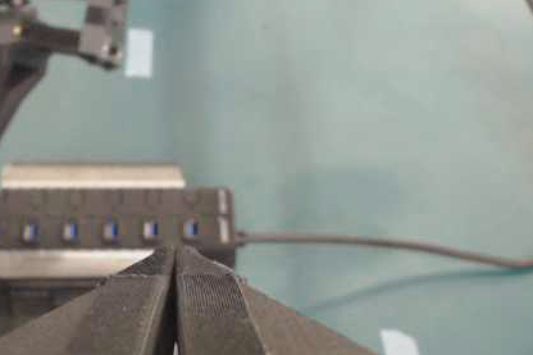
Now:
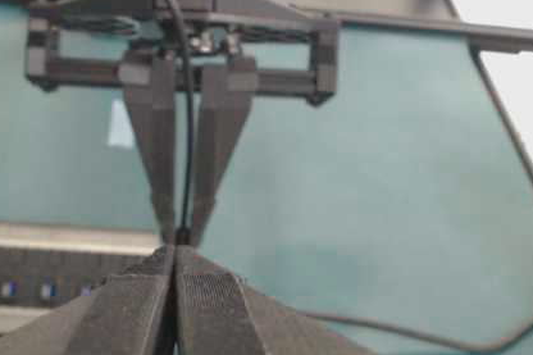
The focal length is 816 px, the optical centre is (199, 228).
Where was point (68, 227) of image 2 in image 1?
[87, 164]
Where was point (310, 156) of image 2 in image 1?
[336, 74]
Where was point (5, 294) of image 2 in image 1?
[28, 237]
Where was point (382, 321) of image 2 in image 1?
[417, 241]
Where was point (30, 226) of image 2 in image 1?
[48, 165]
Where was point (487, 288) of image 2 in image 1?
[526, 201]
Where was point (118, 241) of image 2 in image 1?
[139, 176]
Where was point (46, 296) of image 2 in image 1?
[69, 237]
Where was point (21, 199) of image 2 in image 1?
[40, 138]
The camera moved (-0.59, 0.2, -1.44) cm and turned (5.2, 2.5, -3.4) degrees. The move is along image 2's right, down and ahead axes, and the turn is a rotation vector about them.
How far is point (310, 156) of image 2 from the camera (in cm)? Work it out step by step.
Match in image 1: (336, 74)
Lens distortion: small
With the camera's turn undone = (336, 74) rotated by (-5.2, -2.5, 3.4) degrees = (305, 157)
Parallax in x = 305 - 310 = -5 px, too small to triangulate
Depth: about 64.6 cm
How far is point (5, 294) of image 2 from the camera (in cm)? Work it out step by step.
Match in image 1: (28, 237)
Lens distortion: small
With the camera's turn undone = (28, 237) rotated by (-5.2, -2.5, 3.4) degrees = (-13, 300)
Parallax in x = -13 - 5 = -18 px
Pixels from centre = -13 - 199 = -212 px
Depth = (focal length * move right - pixels from centre * move ahead) / parallax = (816 * (-0.59) - (-212) * (-1.44)) / (-18) = (-481.44 - 305.28) / (-18) = -786.72 / (-18) = 43.7 cm
